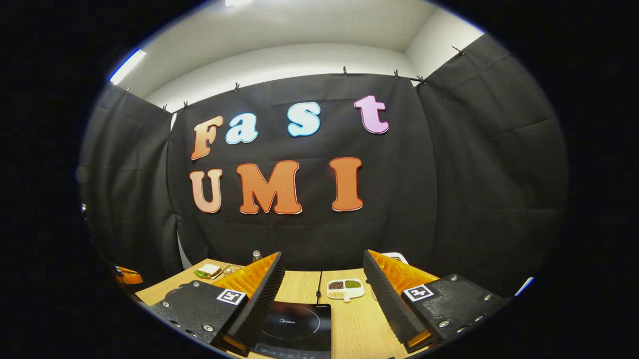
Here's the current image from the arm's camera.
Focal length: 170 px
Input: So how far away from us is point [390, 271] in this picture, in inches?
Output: 4 inches
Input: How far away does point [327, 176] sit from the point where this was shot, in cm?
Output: 82 centimeters
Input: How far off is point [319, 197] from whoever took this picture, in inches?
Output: 32 inches
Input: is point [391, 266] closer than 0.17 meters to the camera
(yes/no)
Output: yes
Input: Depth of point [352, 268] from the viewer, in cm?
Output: 78 centimeters
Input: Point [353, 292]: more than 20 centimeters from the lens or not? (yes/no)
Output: yes
